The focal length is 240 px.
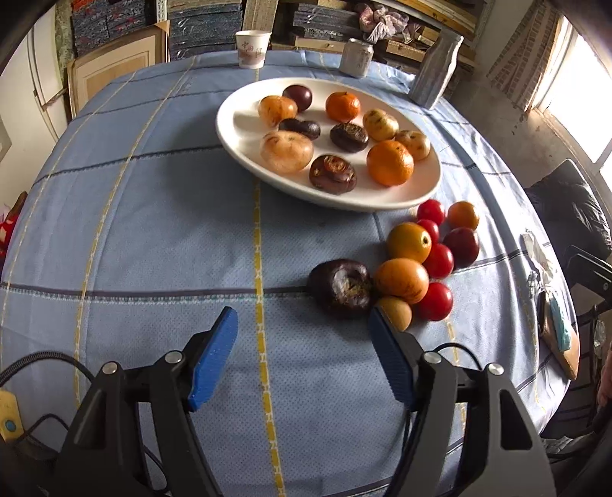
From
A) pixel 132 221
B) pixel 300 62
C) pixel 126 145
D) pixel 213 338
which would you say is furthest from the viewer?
pixel 300 62

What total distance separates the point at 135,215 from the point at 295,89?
0.758 ft

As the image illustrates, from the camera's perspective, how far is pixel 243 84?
32.0cm

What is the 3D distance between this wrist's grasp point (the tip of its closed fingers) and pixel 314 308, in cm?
3.3

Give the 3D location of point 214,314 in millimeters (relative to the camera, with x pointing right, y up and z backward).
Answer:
(-60, -42, -149)

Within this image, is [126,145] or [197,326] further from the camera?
[126,145]

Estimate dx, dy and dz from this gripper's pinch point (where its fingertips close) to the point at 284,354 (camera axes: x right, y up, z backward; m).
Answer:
(-0.011, -0.032, -0.013)

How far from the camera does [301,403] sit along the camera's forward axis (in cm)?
13.0

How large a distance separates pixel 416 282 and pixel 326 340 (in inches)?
2.90

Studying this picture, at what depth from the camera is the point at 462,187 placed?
27.2 centimetres

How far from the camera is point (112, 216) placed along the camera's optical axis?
16.8 centimetres

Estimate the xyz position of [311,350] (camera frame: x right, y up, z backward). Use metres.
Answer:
(0.006, -0.065, -0.147)

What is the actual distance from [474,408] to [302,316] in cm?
12.3

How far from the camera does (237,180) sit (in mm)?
207

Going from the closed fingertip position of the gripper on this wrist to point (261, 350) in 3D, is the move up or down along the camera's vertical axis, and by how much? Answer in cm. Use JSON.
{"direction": "down", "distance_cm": 2.9}

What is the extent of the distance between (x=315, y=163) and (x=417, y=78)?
42.5 centimetres

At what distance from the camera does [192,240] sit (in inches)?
6.77

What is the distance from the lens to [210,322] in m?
0.14

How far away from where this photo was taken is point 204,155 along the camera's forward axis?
21.8cm

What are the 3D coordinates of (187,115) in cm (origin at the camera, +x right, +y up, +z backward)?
(-15.7, 18.6, -25.3)

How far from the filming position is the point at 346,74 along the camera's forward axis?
413 mm

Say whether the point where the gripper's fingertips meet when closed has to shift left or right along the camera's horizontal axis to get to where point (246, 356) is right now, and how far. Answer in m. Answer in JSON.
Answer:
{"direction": "left", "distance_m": 0.036}

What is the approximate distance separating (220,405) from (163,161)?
0.766 ft

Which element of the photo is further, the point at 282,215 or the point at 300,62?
the point at 300,62

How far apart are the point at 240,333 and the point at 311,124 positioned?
196 millimetres

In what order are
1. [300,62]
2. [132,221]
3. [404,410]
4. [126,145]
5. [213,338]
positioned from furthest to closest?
1. [300,62]
2. [126,145]
3. [132,221]
4. [404,410]
5. [213,338]

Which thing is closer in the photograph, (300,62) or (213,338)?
(213,338)
